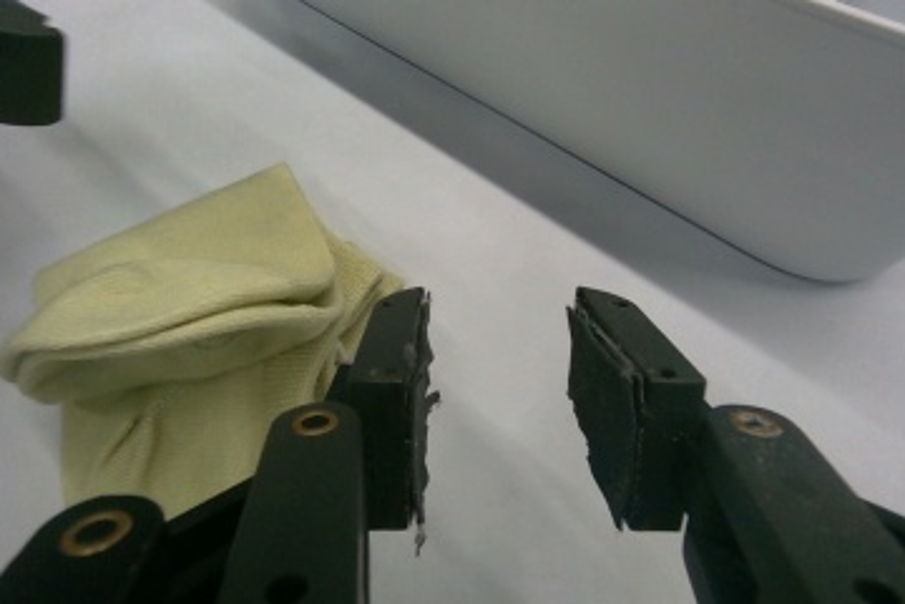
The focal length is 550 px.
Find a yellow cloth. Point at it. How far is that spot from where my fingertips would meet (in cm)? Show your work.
Where the fingertips would meet: pixel (497, 333), depth ≈ 11.2 cm
Yellow cloth: pixel (189, 333), depth ≈ 11.9 cm
Forward = object depth - fingertip depth = 11.9 - 11.2 = 0.7 cm
Right of the fingertips ≈ -6.7 cm
Down from the fingertips ≈ 0.0 cm
Straight-line distance = sqrt(forward^2 + right^2 + down^2) = sqrt(0.7^2 + (-6.7)^2 + 0.0^2) = 6.7 cm
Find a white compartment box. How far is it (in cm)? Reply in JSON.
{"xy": [785, 114], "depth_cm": 13.0}
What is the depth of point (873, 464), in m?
0.138
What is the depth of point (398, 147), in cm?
20.3
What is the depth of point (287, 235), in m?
0.147
